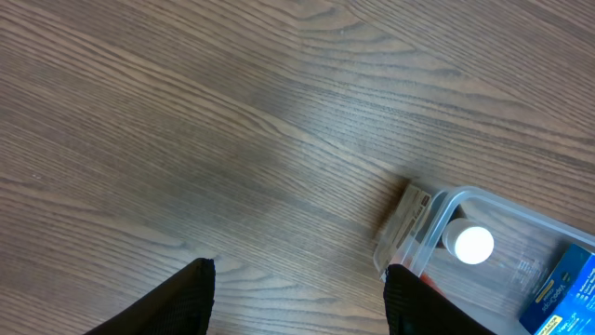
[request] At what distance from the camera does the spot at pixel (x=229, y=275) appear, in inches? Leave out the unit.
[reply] 13.1
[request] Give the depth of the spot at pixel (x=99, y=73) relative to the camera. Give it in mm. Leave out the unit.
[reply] 291
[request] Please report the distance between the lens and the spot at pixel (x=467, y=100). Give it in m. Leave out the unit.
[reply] 0.319
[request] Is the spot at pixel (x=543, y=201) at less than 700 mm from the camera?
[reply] yes
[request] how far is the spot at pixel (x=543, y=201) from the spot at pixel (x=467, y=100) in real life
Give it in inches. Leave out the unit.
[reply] 6.0
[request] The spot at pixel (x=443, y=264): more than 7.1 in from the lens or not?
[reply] yes
